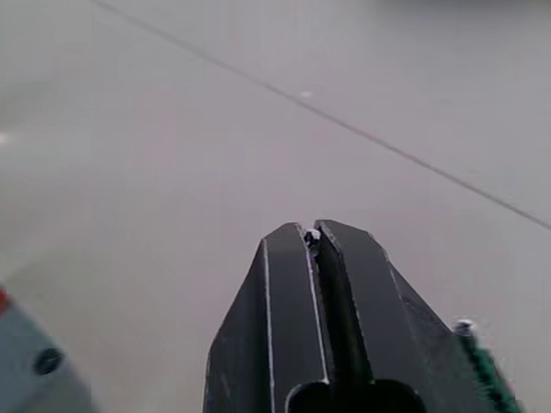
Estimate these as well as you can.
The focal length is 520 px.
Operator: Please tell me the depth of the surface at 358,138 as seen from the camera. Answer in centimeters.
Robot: Approximately 27.6 cm.
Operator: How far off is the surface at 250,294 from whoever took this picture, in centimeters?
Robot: Approximately 7.2 cm.
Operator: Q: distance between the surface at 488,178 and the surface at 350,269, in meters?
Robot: Approximately 0.200 m.
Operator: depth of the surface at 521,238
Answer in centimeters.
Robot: Approximately 22.1 cm.
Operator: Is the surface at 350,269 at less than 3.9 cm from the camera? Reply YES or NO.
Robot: NO.
